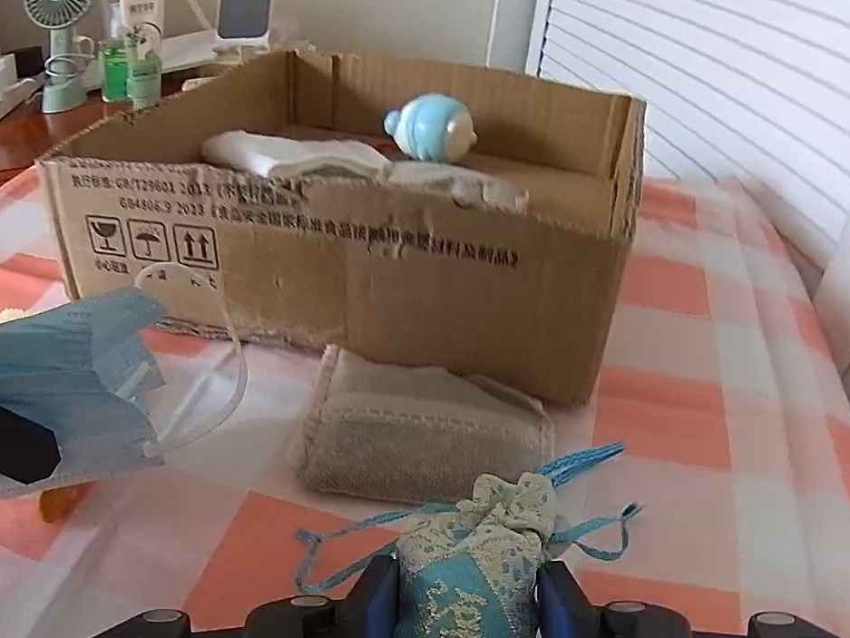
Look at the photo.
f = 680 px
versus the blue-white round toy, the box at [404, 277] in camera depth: closer
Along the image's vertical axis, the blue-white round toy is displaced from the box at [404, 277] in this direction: up.
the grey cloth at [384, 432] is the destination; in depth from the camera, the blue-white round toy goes closer
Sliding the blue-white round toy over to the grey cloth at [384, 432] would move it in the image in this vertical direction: down.
